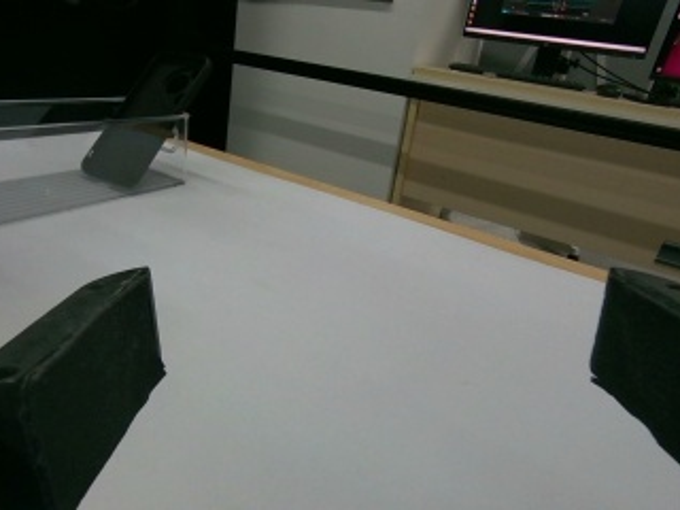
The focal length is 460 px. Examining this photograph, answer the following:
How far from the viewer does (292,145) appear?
174.8 cm

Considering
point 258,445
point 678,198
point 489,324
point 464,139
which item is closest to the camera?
point 258,445

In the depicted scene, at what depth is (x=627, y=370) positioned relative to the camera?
8.3 cm

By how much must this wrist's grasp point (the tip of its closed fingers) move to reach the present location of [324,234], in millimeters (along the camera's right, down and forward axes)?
(-22, -25, 312)

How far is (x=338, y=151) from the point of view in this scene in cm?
165.6

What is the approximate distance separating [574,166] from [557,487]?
1.317m

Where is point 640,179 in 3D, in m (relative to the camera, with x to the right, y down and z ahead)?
(0.816, -0.205, 1.258)

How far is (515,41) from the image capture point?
1656mm

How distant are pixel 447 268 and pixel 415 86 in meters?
0.882

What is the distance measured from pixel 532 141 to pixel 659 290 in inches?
56.14

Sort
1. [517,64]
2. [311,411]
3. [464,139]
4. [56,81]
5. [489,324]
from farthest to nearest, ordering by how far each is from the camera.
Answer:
[517,64], [464,139], [56,81], [489,324], [311,411]

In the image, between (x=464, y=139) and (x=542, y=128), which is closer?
(x=542, y=128)

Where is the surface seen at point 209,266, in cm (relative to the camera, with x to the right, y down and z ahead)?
(-9.6, 0.9, 33.8)

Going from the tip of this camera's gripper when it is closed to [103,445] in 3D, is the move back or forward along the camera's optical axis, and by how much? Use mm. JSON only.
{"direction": "back", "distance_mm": 39}

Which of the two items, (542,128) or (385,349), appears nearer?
(385,349)

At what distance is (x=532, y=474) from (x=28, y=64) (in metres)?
1.169

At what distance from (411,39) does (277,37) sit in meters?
0.506

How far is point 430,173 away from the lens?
1553 millimetres

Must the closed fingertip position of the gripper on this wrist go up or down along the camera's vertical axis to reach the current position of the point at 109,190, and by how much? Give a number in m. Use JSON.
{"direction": "up", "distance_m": 0.067}

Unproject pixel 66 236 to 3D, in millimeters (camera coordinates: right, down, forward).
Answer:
(-208, -14, 348)

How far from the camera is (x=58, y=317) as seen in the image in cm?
7.1

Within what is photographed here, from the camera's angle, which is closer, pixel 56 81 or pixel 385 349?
pixel 385 349

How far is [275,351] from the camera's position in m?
0.258

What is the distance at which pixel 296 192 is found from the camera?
52.7 cm

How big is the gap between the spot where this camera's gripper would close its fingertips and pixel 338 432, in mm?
124

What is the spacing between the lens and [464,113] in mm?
1435

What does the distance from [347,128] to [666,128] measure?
0.946 meters
